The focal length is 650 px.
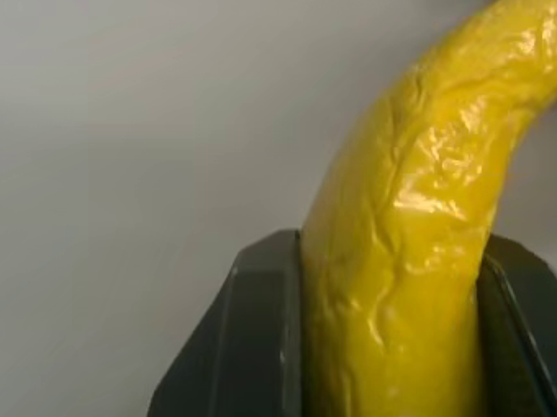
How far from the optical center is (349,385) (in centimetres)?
6.4

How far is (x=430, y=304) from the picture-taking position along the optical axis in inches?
2.60

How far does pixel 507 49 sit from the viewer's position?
3.18 inches

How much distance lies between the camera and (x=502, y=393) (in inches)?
2.53

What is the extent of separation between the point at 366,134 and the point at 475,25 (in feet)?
0.07

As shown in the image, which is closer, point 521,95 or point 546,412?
point 546,412

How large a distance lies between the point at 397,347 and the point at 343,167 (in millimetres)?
24

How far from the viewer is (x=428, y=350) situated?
0.07 meters

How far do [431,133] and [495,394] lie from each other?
0.03 metres

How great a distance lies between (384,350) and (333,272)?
0.034ft

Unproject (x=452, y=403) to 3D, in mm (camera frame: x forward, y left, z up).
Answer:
(64, -17, -19)

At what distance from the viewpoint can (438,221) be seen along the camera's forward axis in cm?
6.9

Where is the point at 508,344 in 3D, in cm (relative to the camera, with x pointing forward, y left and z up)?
(6.4, -2.3, -1.4)

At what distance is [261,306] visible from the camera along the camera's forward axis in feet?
0.22

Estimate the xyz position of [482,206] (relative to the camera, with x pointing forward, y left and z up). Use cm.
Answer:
(7.3, -2.3, 0.0)

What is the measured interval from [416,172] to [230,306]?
25mm

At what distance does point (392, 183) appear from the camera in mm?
70

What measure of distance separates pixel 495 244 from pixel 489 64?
0.02m

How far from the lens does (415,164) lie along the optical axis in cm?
7.2
